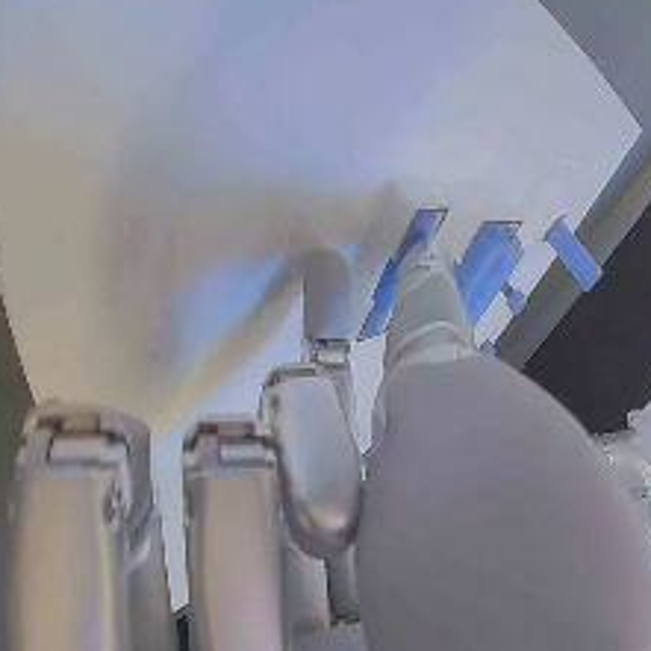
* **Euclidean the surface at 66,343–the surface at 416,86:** 109 millimeters
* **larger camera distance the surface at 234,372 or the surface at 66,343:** the surface at 234,372
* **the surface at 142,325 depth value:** 103 millimeters
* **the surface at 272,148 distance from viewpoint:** 95 millimeters
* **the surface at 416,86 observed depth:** 107 millimeters
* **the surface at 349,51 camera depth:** 89 millimeters
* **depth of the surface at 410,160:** 126 millimeters
